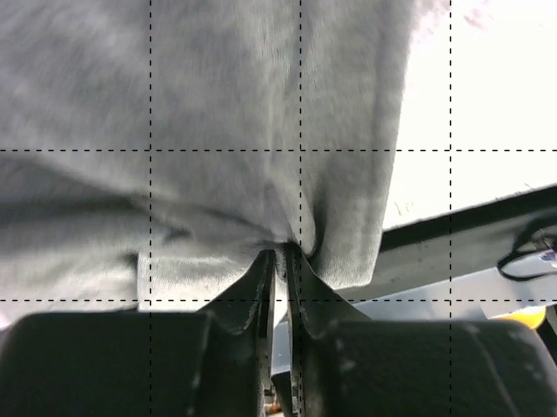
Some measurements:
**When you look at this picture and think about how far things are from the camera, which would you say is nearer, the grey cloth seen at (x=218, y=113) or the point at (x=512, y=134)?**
The grey cloth seen at (x=218, y=113)

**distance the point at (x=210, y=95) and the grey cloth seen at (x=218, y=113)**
Approx. 0.006 m

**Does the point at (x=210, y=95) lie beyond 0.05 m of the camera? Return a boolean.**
True

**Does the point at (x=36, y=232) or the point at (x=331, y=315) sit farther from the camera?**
The point at (x=36, y=232)

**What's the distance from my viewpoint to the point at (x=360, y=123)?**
Approx. 0.118 m

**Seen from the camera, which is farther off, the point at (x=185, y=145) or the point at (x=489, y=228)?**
The point at (x=489, y=228)

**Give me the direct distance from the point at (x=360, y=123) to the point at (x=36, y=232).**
Approx. 0.131 m

